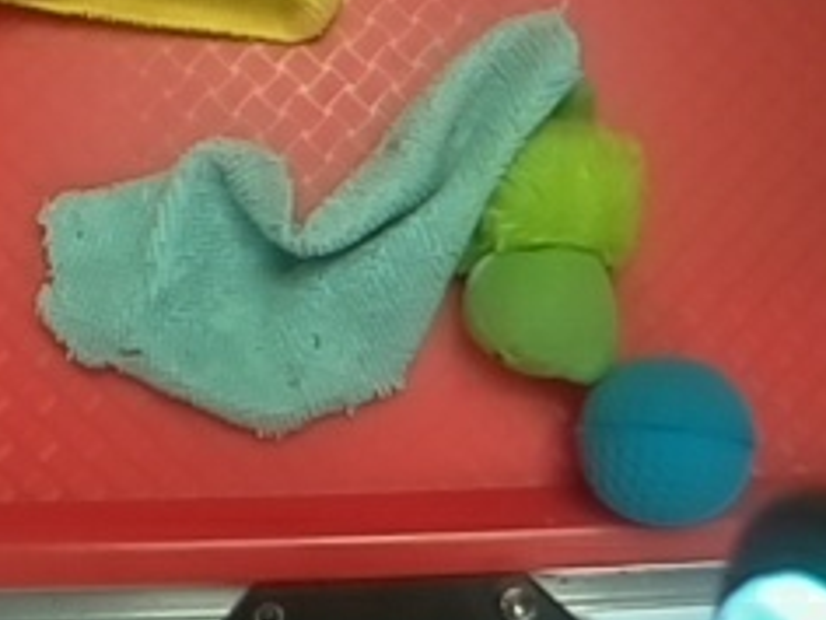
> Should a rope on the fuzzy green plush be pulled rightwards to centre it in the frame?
no
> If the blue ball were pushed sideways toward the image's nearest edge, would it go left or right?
right
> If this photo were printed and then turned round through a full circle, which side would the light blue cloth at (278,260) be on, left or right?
left
